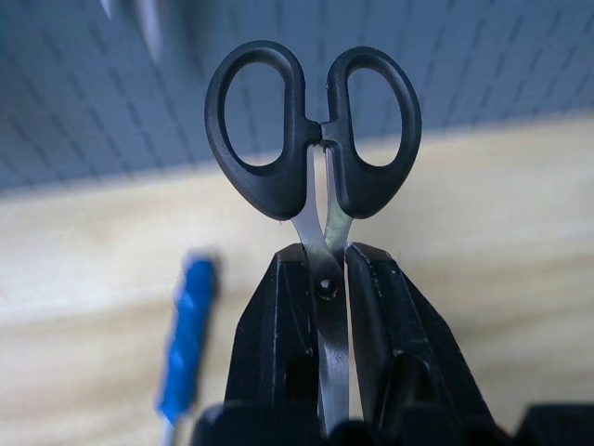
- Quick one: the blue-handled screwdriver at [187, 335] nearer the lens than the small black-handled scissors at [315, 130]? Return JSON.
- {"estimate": false}
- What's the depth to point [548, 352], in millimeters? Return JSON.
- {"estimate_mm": 196}
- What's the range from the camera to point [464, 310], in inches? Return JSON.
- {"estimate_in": 8.3}
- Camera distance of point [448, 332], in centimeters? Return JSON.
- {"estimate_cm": 7.2}
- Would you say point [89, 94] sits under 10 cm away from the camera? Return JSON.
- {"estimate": false}
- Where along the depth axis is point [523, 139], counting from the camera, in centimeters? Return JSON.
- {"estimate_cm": 28.2}
